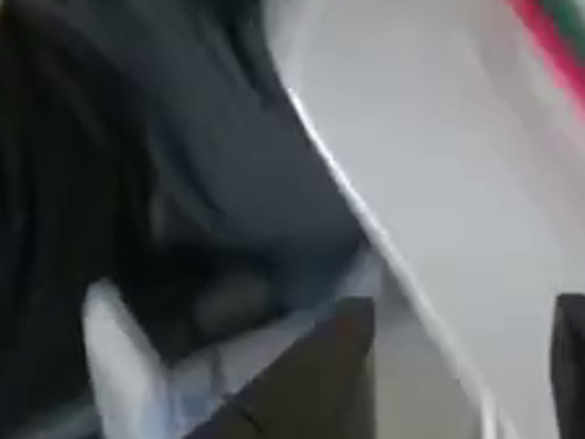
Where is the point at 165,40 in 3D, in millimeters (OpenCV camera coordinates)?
(-100, -144, 683)

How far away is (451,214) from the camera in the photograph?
194 mm

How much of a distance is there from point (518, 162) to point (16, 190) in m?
0.575

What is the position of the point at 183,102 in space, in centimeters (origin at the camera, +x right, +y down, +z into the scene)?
(-8.7, -9.5, 69.3)

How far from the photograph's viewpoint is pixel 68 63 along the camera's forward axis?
2.490 ft

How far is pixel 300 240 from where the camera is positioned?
746 mm

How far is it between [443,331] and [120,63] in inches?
23.86

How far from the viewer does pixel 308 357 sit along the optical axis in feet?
0.278

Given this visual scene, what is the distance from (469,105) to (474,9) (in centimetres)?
3.5

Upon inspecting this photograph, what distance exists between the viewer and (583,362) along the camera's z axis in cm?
8.7

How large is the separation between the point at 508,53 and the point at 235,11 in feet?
1.439

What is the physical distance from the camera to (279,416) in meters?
0.072

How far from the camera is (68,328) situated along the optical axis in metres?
0.721

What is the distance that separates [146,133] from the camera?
0.746 meters

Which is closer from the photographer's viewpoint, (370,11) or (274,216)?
(370,11)

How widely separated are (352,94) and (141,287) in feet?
1.923

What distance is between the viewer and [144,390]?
627 mm

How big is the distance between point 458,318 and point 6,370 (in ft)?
1.939

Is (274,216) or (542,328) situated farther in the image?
(274,216)

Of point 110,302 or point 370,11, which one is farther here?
point 110,302

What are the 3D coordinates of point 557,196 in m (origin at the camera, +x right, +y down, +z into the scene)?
(0.070, -0.006, 0.215)
